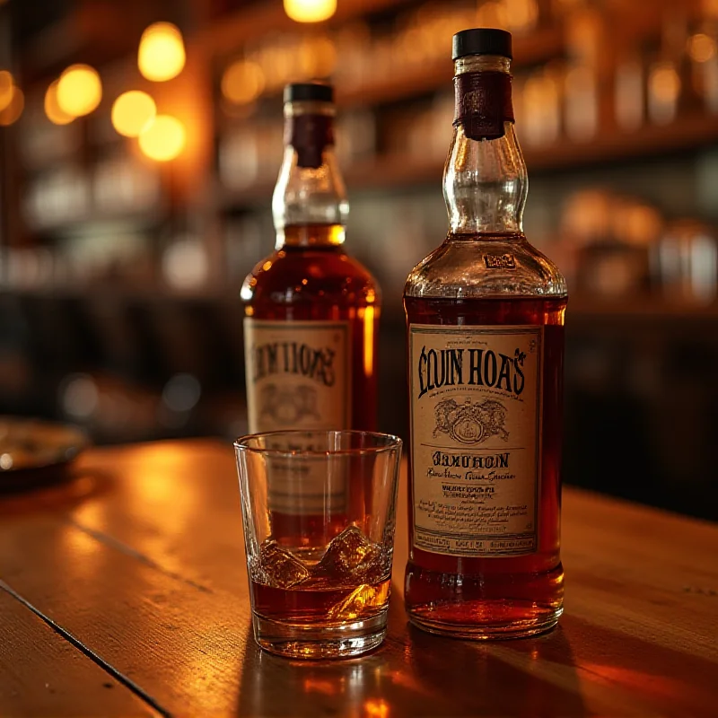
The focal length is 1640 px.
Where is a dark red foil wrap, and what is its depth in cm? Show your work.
Pixel: (483, 104)
Edge pixels: (482, 72), (484, 139)
Apparent size = sqrt((484 - 482)^2 + (139 - 72)^2) = 67 px
True size ≈ 3.3 cm
Distance from the camera = focal length * true size / apparent size = 1640 * 3.3 / 67 = 80.8 cm
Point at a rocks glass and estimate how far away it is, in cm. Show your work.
Pixel: (319, 538)
Edge pixels: (319, 431), (320, 657)
Apparent size = sqrt((320 - 319)^2 + (657 - 431)^2) = 226 px
True size ≈ 10.7 cm
Distance from the camera = focal length * true size / apparent size = 1640 * 10.7 / 226 = 77.6 cm
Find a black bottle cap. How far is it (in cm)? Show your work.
Pixel: (482, 43)
Edge pixels: (452, 44), (510, 42)
Apparent size = sqrt((510 - 452)^2 + (44 - 42)^2) = 58 px
True size ≈ 2.8 cm
Distance from the camera = focal length * true size / apparent size = 1640 * 2.8 / 58 = 79.2 cm
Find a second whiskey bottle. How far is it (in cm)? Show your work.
Pixel: (309, 290)
Edge pixels: (309, 83), (311, 427)
Apparent size = sqrt((311 - 309)^2 + (427 - 83)^2) = 344 px
True size ≈ 19.7 cm
Distance from the camera = focal length * true size / apparent size = 1640 * 19.7 / 344 = 93.9 cm
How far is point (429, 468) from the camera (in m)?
0.804
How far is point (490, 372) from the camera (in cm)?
78.6
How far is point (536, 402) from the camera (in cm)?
79.8
